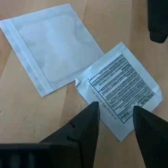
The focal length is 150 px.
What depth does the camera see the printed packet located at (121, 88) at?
118 mm
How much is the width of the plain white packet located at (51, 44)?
59 mm
